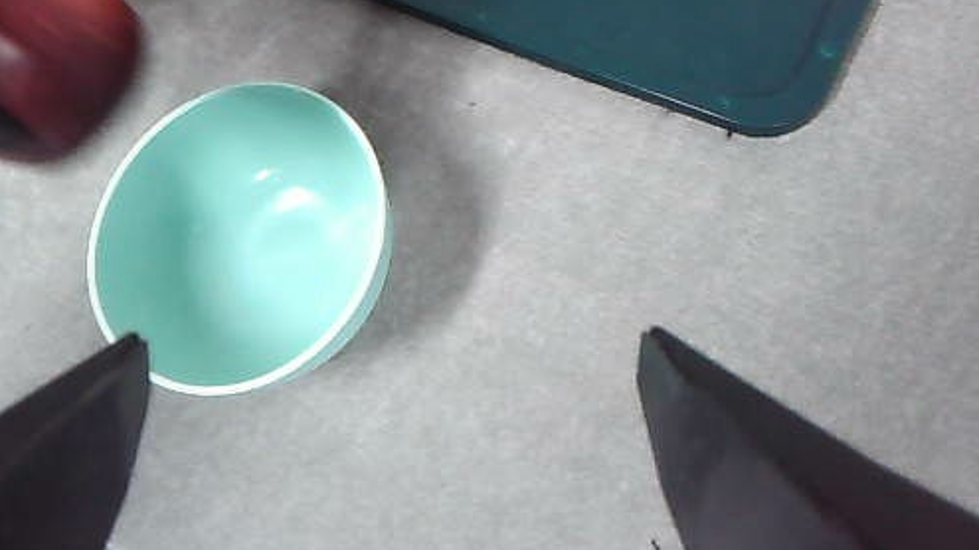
Input: Which way should the camera pan to bring the plum to the middle of the frame: left or right?
Output: Left.
Input: To retreat from the plum, should a gripper at the image's centre head right or left in the picture?
Output: Right.
Input: If one arm comes in from the left edge of the photo and another from the right, which arm is farther from the bowl at (242, 234), left or right?
Output: Right.
